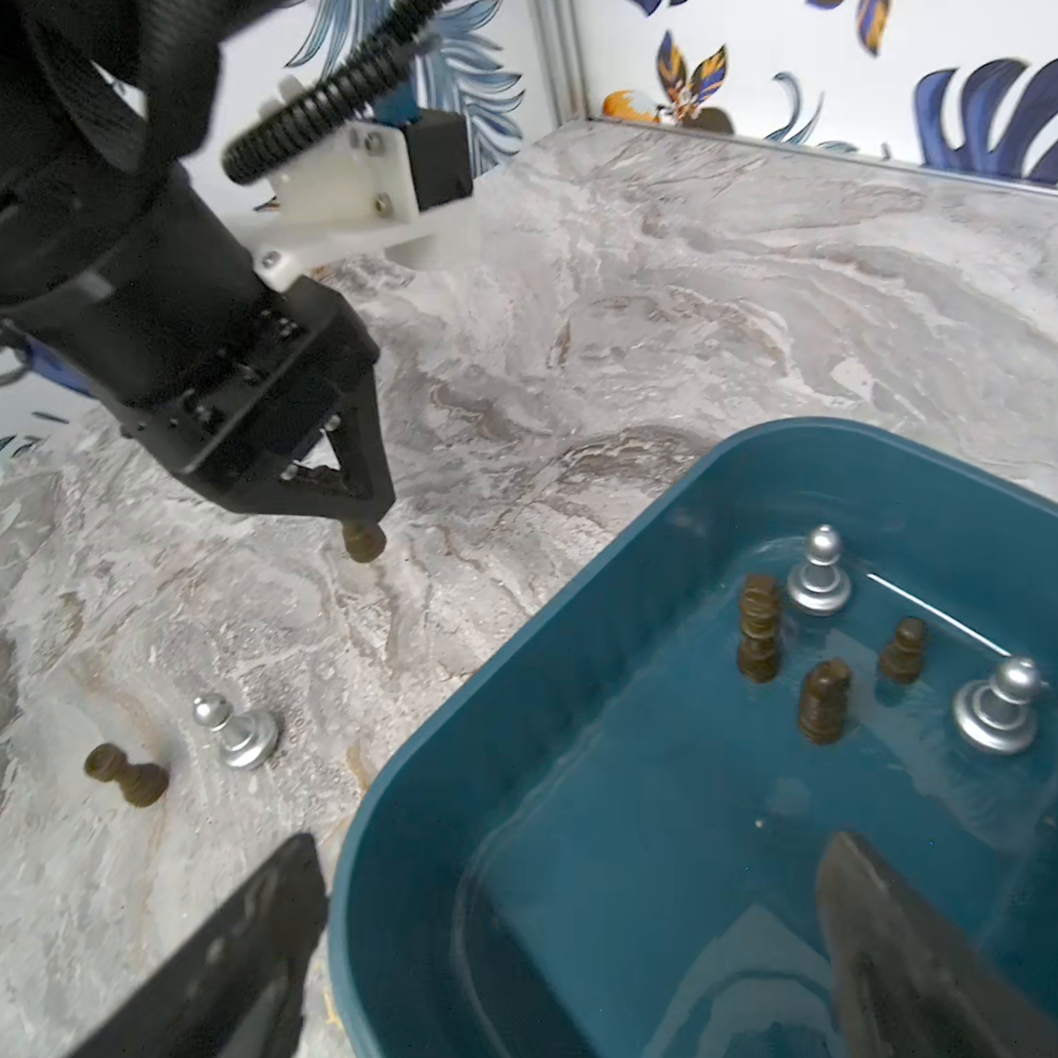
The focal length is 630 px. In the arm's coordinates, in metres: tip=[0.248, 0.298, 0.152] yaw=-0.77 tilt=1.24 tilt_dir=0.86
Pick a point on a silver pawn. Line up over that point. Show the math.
Silver pawn: at (243, 730)
Spot straight below the gripper: (658, 1023)
Gap right in the image: about -0.170 m
Gap up in the image: about 0.096 m
Image right, in the arm's axes = (cos(yaw), sin(yaw)) = (cos(-0.77), sin(-0.77)) = (0.718, -0.696)
Image up, in the arm's axes = (-sin(yaw), cos(yaw)) = (0.696, 0.718)
Move = gap right * image right + gap up * image up = -0.170 * (0.718, -0.696) + 0.096 * (0.696, 0.718) = (-0.055, 0.187) m
Target = tip + move = (0.248, 0.298) + (-0.055, 0.187) = (0.193, 0.485) m
Length of the move = sqrt((-0.055)^2 + 0.187^2) = 0.195 m
Lined up before the move (within 0.02 m)? 0.195 >= 0.02, so no
